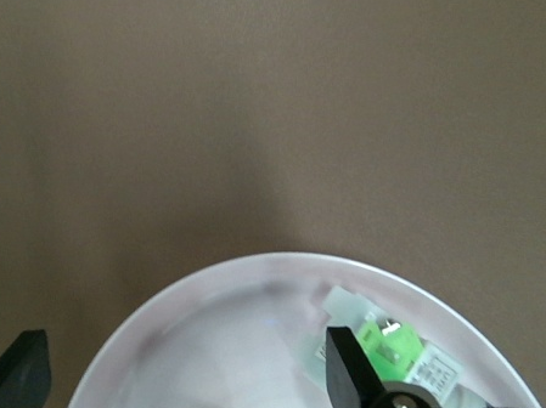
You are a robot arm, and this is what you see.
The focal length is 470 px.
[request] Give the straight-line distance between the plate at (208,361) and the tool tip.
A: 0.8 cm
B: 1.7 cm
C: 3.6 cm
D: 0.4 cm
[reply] C
